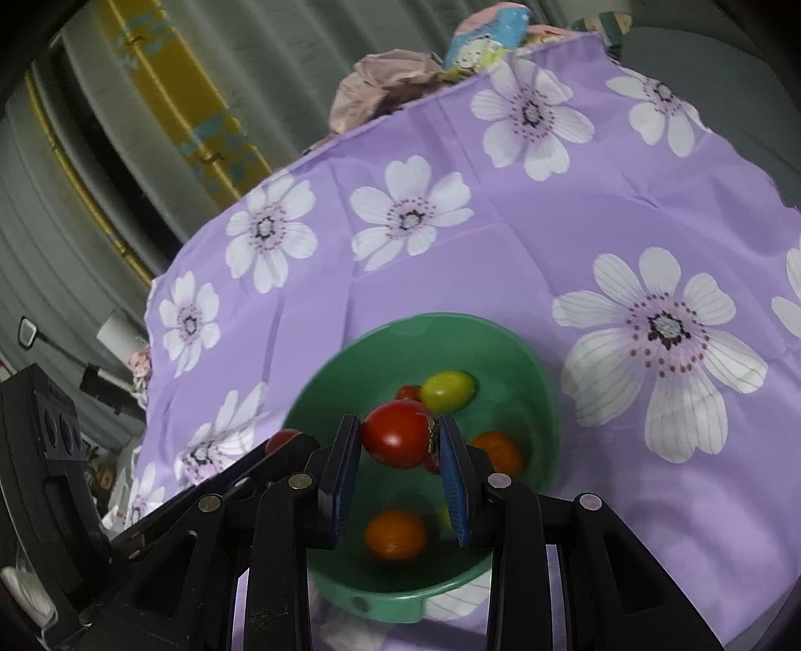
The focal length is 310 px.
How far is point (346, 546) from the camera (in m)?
0.190
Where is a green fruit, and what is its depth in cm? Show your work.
Location: (446, 392)
Edges: (420, 394), (476, 388)
Apparent span = √((476 - 420)² + (394 - 388)²) = 56 px
Actual span ≈ 4.7 cm
Depth = focal length · actual span / apparent span = 310 · 4.7 / 56 = 26.0 cm
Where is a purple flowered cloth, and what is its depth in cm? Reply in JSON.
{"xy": [554, 197], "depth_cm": 41.3}
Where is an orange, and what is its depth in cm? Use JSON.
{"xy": [393, 534], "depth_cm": 17.1}
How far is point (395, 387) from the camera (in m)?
0.280
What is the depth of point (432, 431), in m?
0.118
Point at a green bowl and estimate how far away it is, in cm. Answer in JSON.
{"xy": [515, 401], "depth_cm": 22.1}
